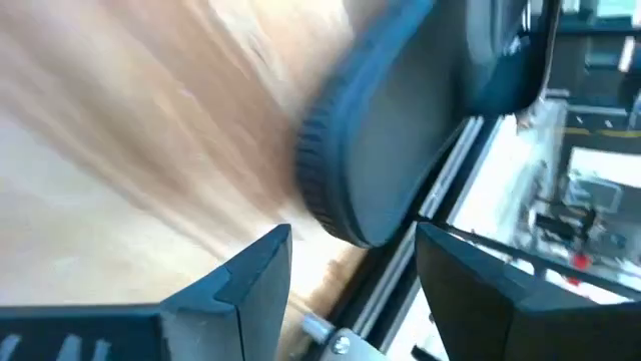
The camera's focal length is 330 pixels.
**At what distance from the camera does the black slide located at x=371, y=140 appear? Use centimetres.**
16.2cm.

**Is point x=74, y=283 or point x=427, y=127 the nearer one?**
Point x=74, y=283.

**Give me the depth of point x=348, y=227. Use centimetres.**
16.0cm.

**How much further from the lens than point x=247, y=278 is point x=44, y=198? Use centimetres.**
2.0cm.

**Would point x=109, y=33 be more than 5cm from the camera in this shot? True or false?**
True.

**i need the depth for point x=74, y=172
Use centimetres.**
9.1cm.

